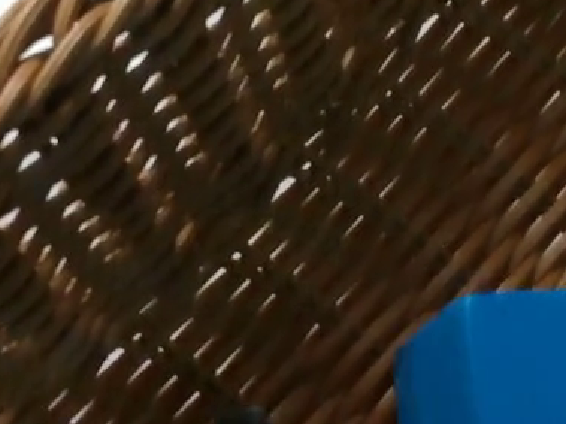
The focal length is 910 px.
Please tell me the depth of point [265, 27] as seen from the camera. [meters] 0.179m.
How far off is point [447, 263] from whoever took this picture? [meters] 0.200m.
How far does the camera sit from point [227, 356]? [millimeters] 194mm.
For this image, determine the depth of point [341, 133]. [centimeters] 21.2cm.
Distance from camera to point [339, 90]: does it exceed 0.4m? No.
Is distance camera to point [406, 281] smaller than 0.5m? Yes.
